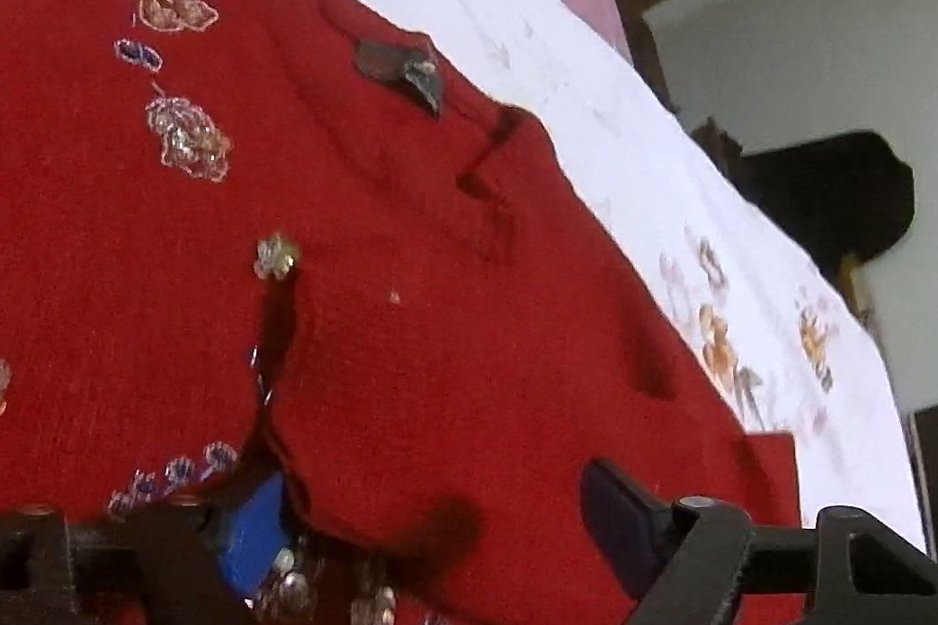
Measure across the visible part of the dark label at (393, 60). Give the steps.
True size ≈ 3.5 cm
Edge pixels: (358, 41), (444, 90)
Size in the image = √((444 - 358)² + (90 - 41)²) = 99 px
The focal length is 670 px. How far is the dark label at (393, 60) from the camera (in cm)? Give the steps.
Depth = focal length · true size / size in the image = 670 · 3.5 / 99 = 23.7 cm
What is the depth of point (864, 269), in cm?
203.5
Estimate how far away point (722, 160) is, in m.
2.135
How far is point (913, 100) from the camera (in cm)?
203.8
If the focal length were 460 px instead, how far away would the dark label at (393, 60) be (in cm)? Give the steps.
Depth = focal length · true size / size in the image = 460 · 3.5 / 99 = 16.3 cm
